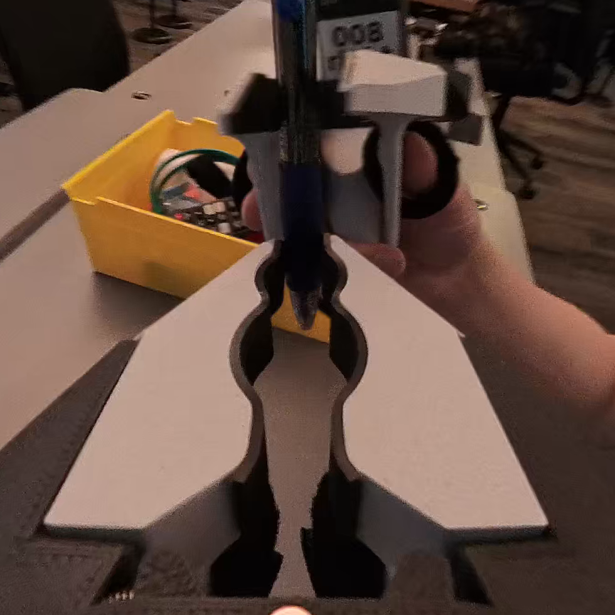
**Question:** Depth estimate for point 324,71, please. Tell me briefly.
**Answer:** Estimated at 0.249m.

**Question:** Depth of point 69,467 from the viewer? Answer in a sentence.
**Answer:** It's about 0.073m away.

**Question:** Give the depth of point 550,572 relative to the camera. Tell me briefly.
**Answer:** 0.061m from the camera.

**Question:** Point 422,145 farther than point 407,359 by? Tell me briefly.
**Answer:** Just about 0.107m.

**Question:** Say the depth of point 561,391. Tell me briefly.
**Answer:** Estimated at 0.377m.

